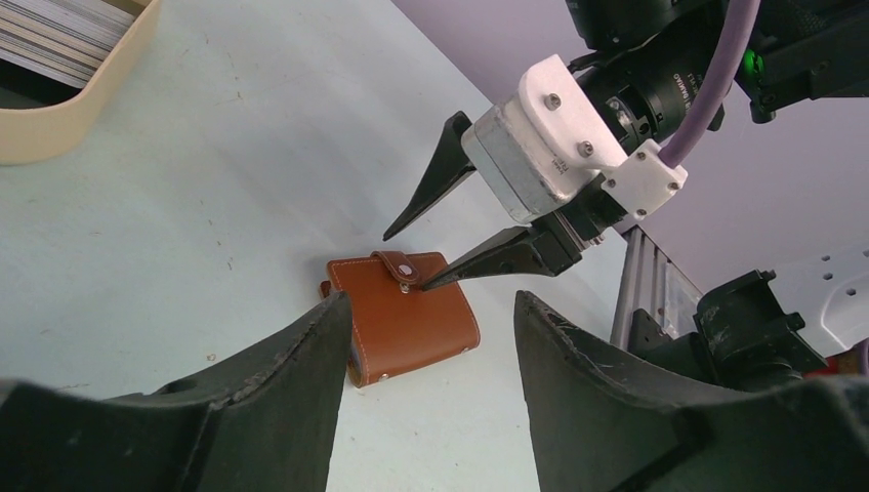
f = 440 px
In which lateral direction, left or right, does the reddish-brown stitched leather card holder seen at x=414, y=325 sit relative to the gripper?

Going by the photo, left.

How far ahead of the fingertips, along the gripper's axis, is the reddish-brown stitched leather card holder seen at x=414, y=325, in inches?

The reddish-brown stitched leather card holder seen at x=414, y=325: 2.5 inches.

